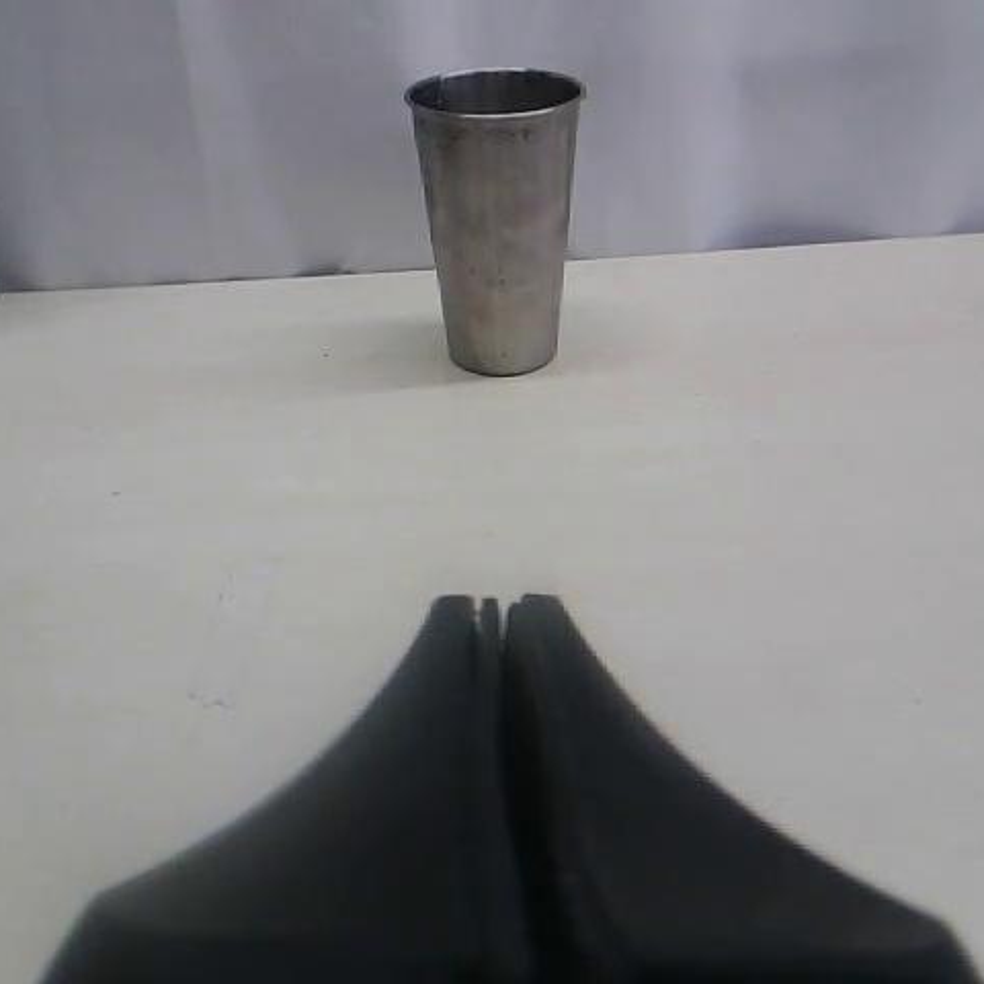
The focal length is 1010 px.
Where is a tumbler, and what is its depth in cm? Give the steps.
Location: (497, 214)
Edge pixels: (490, 70), (541, 367)
Size in pixels = √((541 − 490)² + (367 − 70)²) = 301 px
True size ≈ 15.8 cm
Distance from the camera = focal length × true size ÷ size in pixels = 1010 × 15.8 ÷ 301 = 53.0 cm
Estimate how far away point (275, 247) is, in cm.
65.9
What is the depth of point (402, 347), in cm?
58.3
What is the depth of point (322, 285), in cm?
66.0
